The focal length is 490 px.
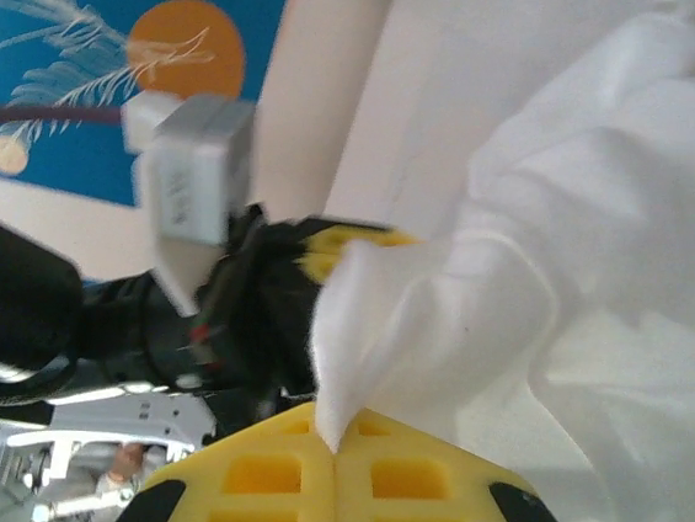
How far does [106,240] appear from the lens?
68.9 cm

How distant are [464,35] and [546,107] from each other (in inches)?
7.82

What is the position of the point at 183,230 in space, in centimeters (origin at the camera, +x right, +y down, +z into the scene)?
(-5.7, -1.1, 16.7)

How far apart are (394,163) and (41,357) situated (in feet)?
1.453

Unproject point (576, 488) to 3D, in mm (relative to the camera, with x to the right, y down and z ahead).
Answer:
(88, 87, 188)

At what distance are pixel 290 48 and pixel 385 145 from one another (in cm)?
23.1

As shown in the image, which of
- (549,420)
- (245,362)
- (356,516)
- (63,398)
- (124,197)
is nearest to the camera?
(356,516)

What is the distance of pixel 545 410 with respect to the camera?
0.620 ft

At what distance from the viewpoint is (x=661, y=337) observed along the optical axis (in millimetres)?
192

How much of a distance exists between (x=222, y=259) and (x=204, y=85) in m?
0.555

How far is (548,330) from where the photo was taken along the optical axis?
18.7 centimetres

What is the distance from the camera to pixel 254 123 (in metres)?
0.173

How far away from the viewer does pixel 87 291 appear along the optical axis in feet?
0.692

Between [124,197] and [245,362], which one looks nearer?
[245,362]

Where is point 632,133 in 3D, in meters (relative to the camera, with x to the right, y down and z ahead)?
(0.129, -0.058, 0.220)

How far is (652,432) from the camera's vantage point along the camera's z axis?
188 millimetres

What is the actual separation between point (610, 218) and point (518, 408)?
0.085 m

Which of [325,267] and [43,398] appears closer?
[325,267]

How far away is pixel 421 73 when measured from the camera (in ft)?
1.785

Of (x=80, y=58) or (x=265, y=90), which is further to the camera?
(x=265, y=90)

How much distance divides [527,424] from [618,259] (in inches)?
2.92

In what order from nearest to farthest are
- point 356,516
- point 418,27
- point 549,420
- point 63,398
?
point 356,516
point 549,420
point 63,398
point 418,27

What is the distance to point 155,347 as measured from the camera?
19.5 cm
